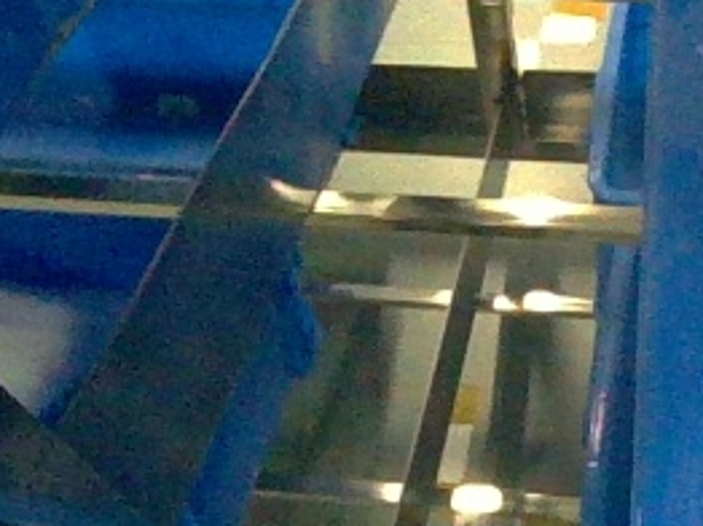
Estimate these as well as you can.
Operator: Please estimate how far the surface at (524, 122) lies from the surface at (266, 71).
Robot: Around 0.703 meters.
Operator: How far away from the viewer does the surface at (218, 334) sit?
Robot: I'd say 0.459 meters.
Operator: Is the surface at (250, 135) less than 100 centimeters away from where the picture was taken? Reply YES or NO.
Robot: YES.
